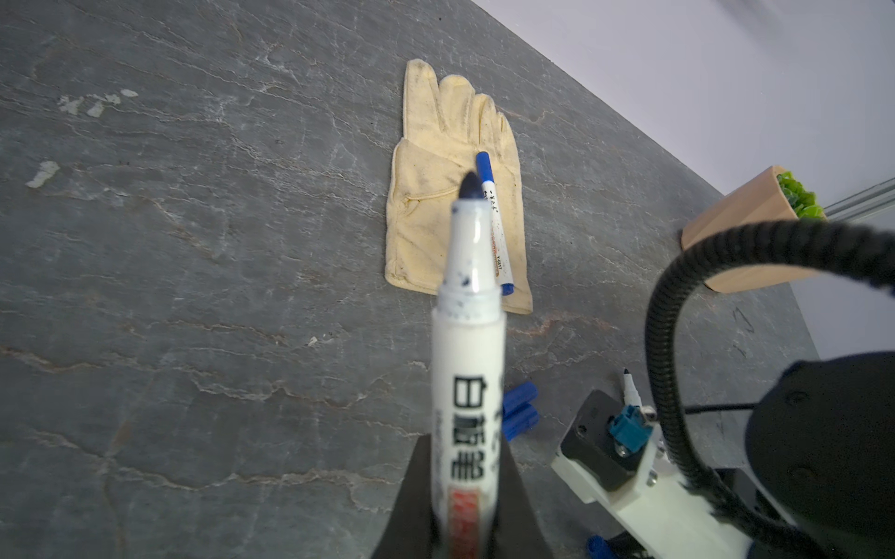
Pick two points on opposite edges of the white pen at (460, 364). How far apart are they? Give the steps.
Real span ≈ 1.2 cm
Edge pixels: (431, 364), (503, 366)
Span in pixels = sqrt((503 - 431)^2 + (366 - 364)^2) = 72 px
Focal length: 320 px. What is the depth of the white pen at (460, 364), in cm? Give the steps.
Depth = focal length * real span / span in pixels = 320 * 1.2 / 72 = 5.3 cm
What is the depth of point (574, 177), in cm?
40.2
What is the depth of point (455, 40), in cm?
40.1
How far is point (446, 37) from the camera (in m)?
0.394
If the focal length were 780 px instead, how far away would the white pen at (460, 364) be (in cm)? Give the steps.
Depth = focal length * real span / span in pixels = 780 * 1.2 / 72 = 13.0 cm
